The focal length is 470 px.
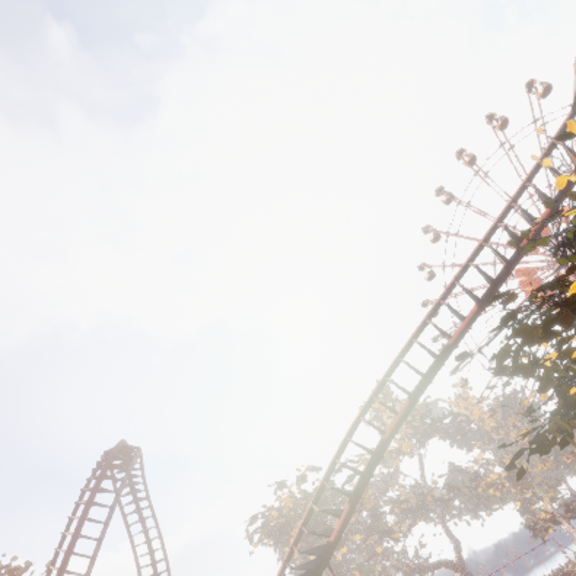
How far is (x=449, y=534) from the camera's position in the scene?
6054cm

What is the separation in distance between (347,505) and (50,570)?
18023mm

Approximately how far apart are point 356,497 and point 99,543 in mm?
16257

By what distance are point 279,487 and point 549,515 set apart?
50.2 metres

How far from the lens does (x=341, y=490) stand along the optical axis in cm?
1698

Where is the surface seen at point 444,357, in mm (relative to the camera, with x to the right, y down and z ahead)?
(6058, 2797, 17684)

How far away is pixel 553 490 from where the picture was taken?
248ft

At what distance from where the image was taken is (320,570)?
17.3 meters

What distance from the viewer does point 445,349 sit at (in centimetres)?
1777

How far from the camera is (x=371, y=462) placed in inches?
679

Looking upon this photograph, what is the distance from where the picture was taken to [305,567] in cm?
1741

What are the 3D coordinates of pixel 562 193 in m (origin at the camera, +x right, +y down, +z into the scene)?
(10.25, -3.41, 17.64)

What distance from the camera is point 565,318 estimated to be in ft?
14.2

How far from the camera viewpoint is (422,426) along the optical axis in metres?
67.2

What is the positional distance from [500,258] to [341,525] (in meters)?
11.9

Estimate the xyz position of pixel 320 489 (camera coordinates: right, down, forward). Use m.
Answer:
(1.25, 7.73, 16.99)
